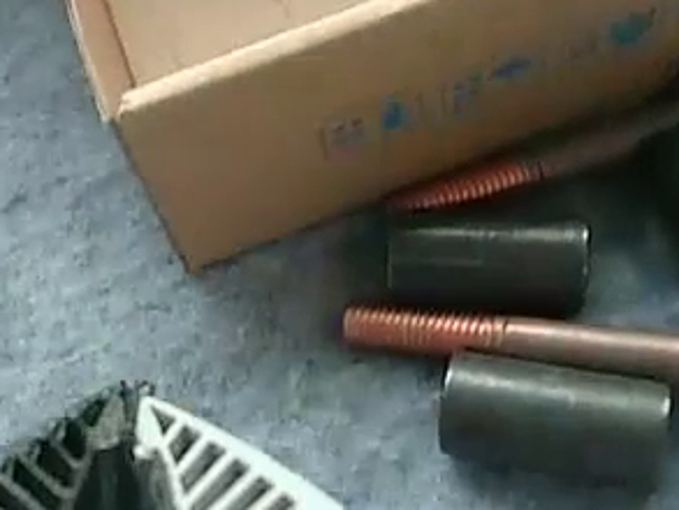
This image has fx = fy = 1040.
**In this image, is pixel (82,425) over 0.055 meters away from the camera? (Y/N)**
Y

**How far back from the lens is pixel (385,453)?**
0.19 meters

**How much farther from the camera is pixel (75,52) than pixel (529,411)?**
0.08 meters

